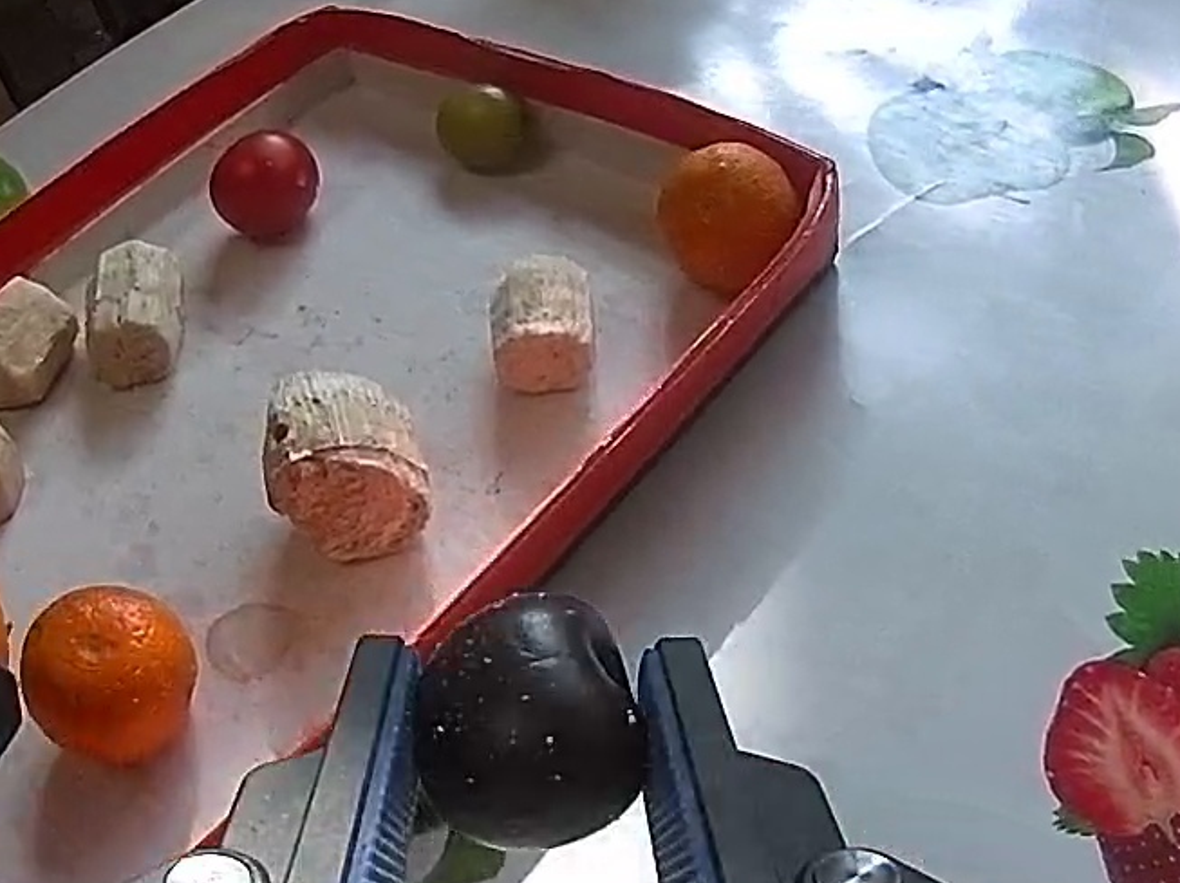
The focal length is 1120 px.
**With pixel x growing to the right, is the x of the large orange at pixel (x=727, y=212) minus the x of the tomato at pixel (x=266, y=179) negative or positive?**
Positive.

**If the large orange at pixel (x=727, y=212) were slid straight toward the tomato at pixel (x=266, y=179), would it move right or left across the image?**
Left.

